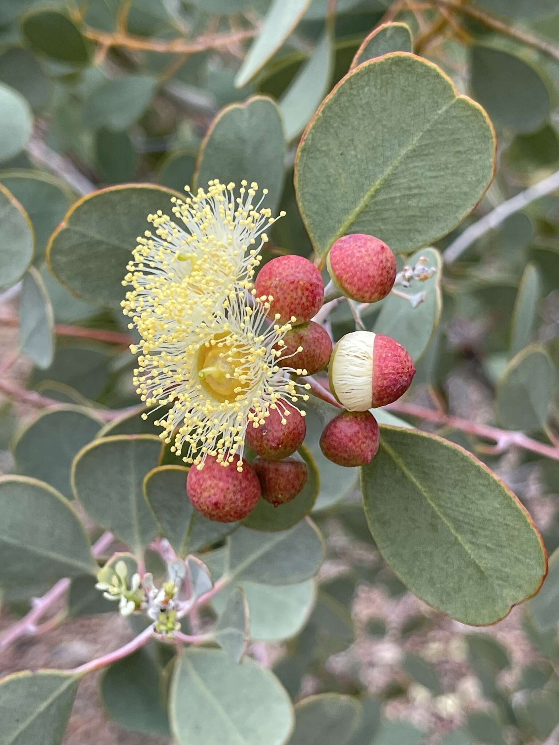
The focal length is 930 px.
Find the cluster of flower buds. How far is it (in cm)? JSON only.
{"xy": [309, 354], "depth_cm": 16.8}
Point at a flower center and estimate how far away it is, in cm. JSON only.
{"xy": [222, 369], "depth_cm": 18.0}
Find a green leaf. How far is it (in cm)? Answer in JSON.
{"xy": [396, 164], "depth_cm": 17.8}
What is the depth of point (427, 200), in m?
0.180
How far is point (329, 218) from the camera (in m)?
0.185
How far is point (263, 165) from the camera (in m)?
0.217
